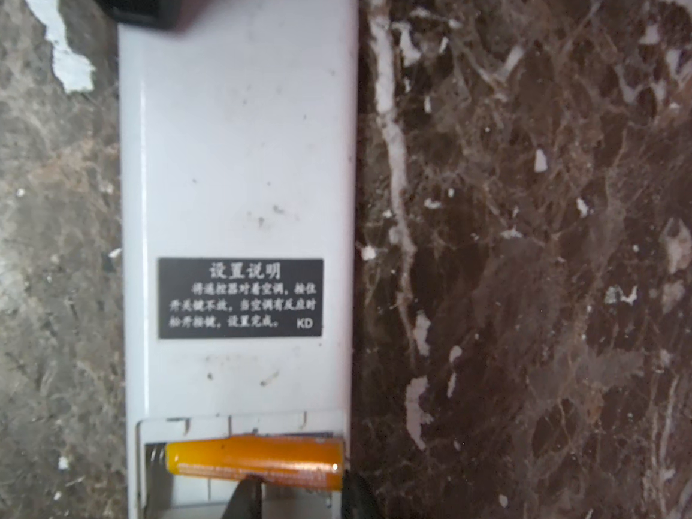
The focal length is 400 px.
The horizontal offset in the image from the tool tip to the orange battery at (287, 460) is 0.1 cm to the left.
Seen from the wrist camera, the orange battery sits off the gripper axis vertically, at 0.9 cm up.
